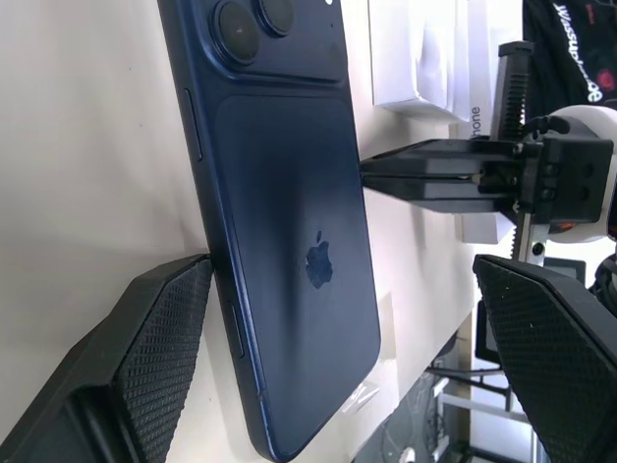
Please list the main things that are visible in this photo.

A dark blue smartphone, black gripper jaws, another robotic gripper, white boxes and a pale table are visible.

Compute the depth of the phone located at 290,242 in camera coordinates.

Around 114 millimeters.

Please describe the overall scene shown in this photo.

A dark blue smartphone is positioned over a pale tabletop with its back facing the camera, and black textured gripper jaws appear at the lower edges of the view. A second black robotic gripper reaches toward the phone from the right. White boxes and dark fabric with white lettering can be seen in the background.

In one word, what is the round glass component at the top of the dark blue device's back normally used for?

Photography

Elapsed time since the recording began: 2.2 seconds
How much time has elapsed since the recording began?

2.2 seconds

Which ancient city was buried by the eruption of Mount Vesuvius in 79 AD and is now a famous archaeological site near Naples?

Pompeii

